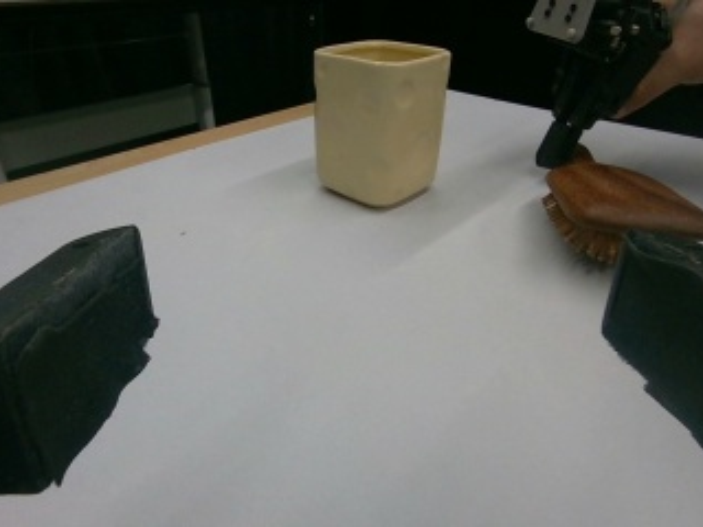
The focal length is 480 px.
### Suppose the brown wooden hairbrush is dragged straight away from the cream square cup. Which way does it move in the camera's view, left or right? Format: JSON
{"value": "right"}

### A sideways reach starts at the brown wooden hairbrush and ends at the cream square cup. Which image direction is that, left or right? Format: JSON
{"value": "left"}

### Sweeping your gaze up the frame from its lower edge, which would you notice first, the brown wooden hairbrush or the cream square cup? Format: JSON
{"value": "the brown wooden hairbrush"}

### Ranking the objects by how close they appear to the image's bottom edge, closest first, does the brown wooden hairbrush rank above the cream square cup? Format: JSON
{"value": "yes"}

